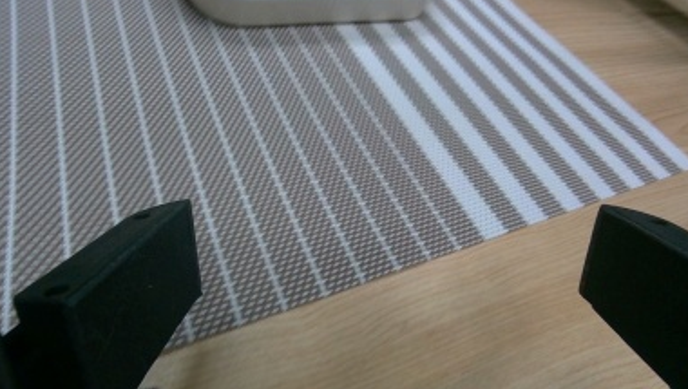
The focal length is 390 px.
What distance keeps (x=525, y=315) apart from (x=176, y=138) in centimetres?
13.6

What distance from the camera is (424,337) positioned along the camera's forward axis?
11.5 cm

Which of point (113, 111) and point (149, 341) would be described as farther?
point (113, 111)

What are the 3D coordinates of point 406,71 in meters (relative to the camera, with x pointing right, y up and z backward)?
(0.032, 0.062, -0.200)

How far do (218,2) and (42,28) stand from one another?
0.07 m

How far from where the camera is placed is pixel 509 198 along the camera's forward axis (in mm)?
159

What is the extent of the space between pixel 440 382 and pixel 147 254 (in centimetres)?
8.4

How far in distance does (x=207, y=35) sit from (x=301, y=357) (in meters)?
0.15

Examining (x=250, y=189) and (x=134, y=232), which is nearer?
(x=134, y=232)

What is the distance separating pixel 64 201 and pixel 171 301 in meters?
0.07

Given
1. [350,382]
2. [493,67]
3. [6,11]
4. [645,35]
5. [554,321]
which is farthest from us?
[645,35]

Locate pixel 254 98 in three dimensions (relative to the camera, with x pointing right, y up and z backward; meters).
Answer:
(-0.037, 0.040, -0.166)

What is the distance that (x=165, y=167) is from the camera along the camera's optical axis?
136mm

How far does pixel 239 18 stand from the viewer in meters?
0.19

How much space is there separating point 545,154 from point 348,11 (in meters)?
0.12

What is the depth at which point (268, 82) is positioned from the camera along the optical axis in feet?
0.57

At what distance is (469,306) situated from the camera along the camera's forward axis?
0.12 m

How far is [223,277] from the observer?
115mm

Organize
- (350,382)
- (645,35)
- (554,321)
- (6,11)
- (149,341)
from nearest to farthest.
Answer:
(149,341) < (350,382) < (554,321) < (6,11) < (645,35)

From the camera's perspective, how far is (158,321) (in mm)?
73

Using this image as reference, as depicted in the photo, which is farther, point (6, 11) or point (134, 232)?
point (6, 11)

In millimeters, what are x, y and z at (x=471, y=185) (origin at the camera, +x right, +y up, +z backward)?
(52, 4, -159)

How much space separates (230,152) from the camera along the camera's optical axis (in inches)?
5.72
